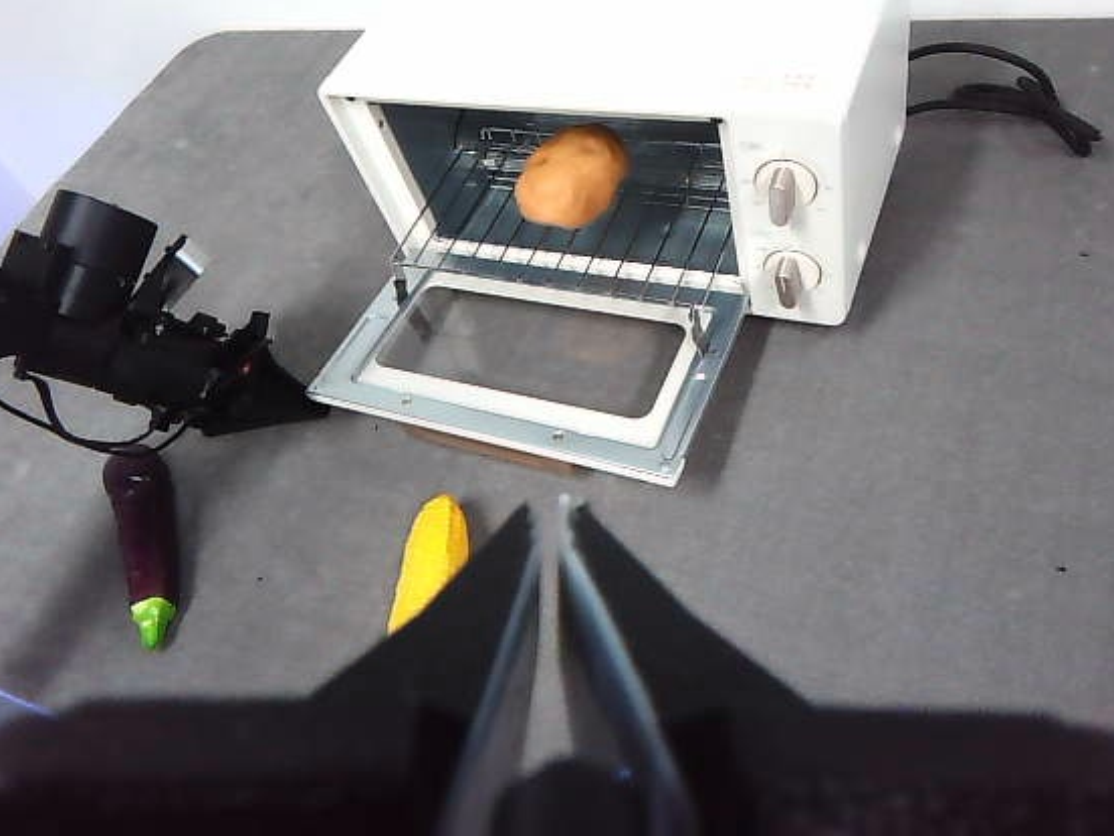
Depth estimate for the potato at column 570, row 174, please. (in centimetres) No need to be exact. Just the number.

61

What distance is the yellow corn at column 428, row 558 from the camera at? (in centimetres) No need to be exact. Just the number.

57

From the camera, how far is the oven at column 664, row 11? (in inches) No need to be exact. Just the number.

23

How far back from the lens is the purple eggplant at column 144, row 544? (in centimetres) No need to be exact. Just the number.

64

